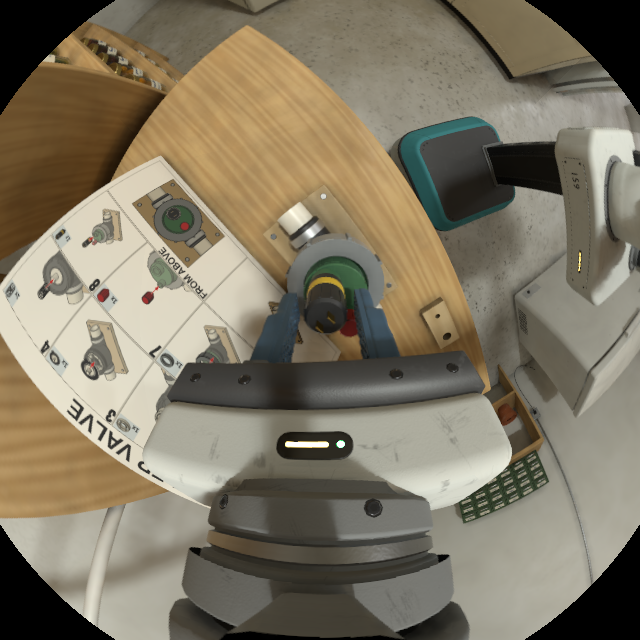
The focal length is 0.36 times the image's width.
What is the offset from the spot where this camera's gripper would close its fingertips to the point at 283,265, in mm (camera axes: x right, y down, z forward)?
(-55, -63, 142)

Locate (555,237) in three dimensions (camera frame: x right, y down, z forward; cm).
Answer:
(164.4, -57.6, 90.8)

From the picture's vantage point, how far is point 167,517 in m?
0.639

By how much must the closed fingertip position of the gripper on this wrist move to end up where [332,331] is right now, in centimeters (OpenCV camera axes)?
(0.4, 2.0, -1.2)

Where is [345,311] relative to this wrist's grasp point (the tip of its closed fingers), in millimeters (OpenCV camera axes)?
(12, 7, -19)

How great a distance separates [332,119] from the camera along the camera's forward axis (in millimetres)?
198

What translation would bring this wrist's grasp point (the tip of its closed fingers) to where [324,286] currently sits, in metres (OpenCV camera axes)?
(-0.001, -0.011, -0.009)

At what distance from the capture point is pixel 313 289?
6.20 inches

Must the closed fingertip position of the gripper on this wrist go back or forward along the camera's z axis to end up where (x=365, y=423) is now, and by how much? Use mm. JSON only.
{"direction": "back", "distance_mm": 109}

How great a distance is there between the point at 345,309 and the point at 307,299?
0.091ft

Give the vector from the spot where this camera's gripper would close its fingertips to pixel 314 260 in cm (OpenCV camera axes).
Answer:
(-0.9, -4.2, 3.9)

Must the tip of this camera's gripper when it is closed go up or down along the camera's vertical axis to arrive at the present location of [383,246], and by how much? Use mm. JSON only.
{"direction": "up", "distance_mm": 85}

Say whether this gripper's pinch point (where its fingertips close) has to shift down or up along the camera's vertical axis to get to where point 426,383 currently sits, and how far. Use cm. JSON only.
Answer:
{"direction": "down", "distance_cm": 3.2}

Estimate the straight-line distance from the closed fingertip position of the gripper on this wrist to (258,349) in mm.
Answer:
71

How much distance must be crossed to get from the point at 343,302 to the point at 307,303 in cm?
2.3

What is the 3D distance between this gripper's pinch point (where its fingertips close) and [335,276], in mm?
26

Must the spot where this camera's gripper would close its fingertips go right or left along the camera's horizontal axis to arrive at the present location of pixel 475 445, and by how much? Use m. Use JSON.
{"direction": "right", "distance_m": 0.035}

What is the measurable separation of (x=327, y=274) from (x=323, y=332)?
0.053 meters

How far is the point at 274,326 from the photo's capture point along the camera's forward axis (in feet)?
0.403

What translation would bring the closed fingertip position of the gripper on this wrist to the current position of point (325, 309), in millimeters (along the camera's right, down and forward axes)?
(-1, 6, -21)
